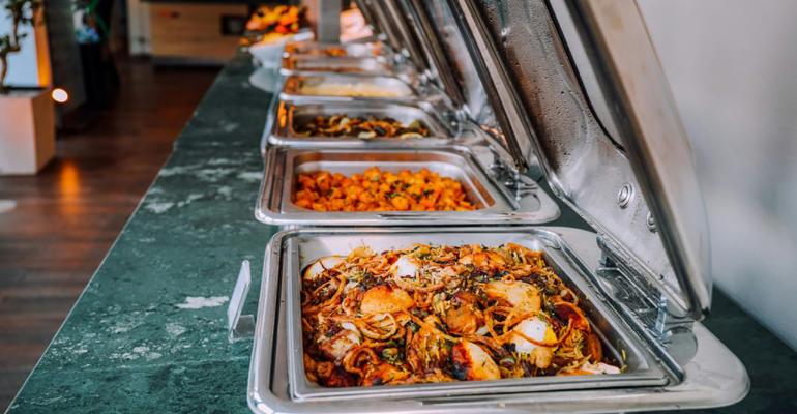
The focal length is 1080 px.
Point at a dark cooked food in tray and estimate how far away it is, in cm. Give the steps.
Location: (441, 318)
Edge pixels: (301, 315), (587, 321)
Apparent size = √((587 − 301)² + (321 − 315)²) = 286 px
True size ≈ 28.6 cm
Depth = focal length × true size ÷ apparent size = 1080 × 28.6 ÷ 286 = 108.0 cm
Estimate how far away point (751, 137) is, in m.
1.22
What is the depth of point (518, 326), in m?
1.07
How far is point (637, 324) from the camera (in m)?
1.05
